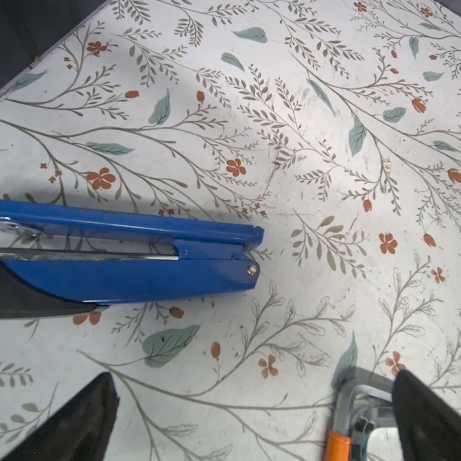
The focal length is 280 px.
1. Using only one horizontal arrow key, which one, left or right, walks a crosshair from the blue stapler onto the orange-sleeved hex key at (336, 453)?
right
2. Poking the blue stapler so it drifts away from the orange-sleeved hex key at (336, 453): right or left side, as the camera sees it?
right
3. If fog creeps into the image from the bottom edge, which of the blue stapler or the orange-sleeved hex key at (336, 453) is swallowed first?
the orange-sleeved hex key
